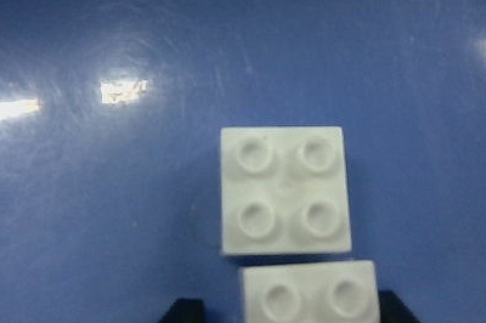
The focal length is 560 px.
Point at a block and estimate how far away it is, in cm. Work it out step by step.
Location: (283, 183)
Endpoints: (284, 128), (286, 253)
Size in the image = √((286 - 284)² + (253 - 128)²) = 125 px
Physical size ≈ 3.1 cm
Depth = focal length · physical size / size in the image = 560 · 3.1 / 125 = 13.9 cm
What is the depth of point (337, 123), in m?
0.17
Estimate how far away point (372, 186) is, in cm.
16.4
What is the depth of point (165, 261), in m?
0.15
